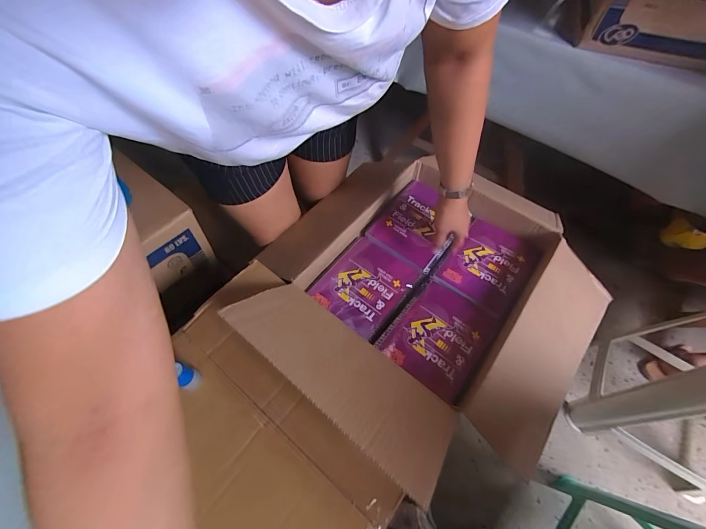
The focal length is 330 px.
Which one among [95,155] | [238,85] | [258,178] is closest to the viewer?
[95,155]

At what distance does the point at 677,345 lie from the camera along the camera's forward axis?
1.318m

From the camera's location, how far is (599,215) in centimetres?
175.2

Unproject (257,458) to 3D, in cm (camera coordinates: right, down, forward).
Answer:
(-12.8, 25.8, 43.4)

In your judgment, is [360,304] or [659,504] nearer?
[360,304]

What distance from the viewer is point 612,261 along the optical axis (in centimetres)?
164.7

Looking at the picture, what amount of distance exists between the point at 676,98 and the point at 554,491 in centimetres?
119.7

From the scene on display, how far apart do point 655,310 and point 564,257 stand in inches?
45.22

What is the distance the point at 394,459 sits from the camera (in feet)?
1.191

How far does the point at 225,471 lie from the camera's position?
418mm

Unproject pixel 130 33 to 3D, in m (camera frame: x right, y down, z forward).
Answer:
(-0.103, -0.107, 0.150)

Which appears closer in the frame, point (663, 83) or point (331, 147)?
point (331, 147)

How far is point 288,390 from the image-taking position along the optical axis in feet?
1.598

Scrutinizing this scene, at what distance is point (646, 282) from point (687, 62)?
101.6 cm

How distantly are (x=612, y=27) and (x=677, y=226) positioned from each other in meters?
0.982

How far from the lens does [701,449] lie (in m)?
1.114

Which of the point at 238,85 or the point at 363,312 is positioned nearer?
the point at 238,85

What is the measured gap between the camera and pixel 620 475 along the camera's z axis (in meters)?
1.111

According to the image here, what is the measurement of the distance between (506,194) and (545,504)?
38.43 inches

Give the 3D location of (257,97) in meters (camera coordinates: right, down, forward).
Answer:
(-0.068, -0.118, 0.232)

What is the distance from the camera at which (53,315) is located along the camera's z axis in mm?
164

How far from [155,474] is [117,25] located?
25.7 centimetres

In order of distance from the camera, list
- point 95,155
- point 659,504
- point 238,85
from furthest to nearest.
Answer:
point 659,504, point 238,85, point 95,155
